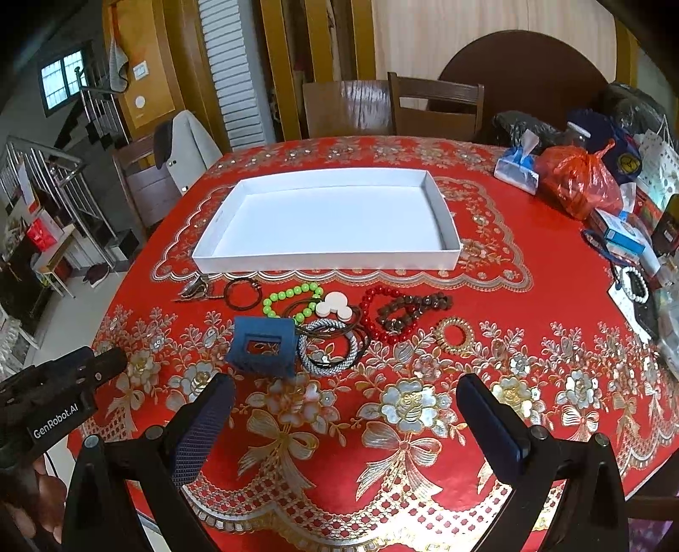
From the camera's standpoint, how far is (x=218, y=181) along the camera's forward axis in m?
0.506

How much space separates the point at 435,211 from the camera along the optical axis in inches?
14.24

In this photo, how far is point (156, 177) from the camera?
75.6cm

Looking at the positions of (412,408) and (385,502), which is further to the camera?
(412,408)

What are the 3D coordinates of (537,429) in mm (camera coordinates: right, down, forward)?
(65, 43, 61)

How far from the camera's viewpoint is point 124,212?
152.3cm

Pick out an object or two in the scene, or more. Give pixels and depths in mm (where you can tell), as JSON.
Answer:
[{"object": "dark ring bracelet", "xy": [242, 292]}, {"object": "white tray", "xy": [326, 260], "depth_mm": 294}, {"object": "grey braided bracelet", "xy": [328, 346]}, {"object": "tissue pack", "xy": [515, 167], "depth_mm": 400}, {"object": "gold ring bracelet", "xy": [455, 337]}]

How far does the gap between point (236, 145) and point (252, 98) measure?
10.19 inches

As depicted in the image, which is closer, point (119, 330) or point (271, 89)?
point (119, 330)

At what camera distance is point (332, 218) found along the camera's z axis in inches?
14.46

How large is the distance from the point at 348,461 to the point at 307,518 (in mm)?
63

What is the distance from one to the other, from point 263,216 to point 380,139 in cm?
41.3

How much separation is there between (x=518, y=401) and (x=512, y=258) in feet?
0.653

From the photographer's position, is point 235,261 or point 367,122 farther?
point 367,122

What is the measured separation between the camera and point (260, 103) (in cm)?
89.0

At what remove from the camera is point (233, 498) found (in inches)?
6.45

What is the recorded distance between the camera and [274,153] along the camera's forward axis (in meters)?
0.569

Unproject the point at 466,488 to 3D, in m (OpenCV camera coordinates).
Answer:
(0.102, 0.154, 0.158)
